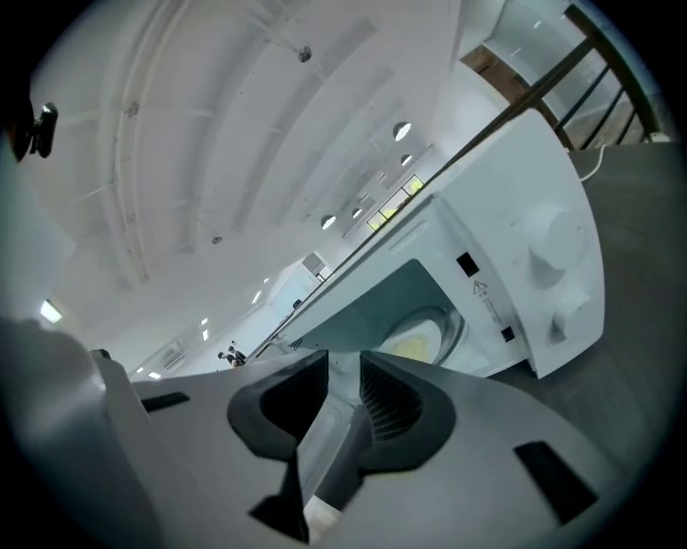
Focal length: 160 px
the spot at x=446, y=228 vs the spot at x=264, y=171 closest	spot at x=446, y=228
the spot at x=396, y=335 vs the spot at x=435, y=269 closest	spot at x=435, y=269
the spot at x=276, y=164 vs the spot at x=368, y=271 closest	spot at x=368, y=271
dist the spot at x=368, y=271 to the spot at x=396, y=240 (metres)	0.041
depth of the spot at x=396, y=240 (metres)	0.135
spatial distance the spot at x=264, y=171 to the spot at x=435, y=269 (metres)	4.123
